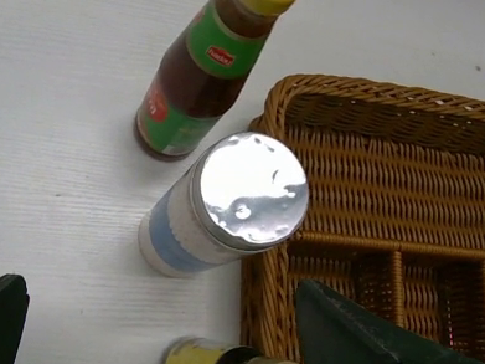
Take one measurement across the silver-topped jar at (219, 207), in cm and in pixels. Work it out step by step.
Real span ≈ 5.2 cm
Edge pixels: (186, 174), (262, 250)
Span in the image = √((262 - 186)² + (250 - 174)²) = 107 px
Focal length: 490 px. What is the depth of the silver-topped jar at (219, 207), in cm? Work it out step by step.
Distance = focal length · real span / span in the image = 490 · 5.2 / 107 = 23.8 cm
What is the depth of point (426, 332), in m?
0.411
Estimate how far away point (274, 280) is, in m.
0.322
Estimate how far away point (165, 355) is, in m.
0.355
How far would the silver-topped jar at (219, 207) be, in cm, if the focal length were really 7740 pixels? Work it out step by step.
Distance = focal length · real span / span in the image = 7740 · 5.2 / 107 = 376.1 cm
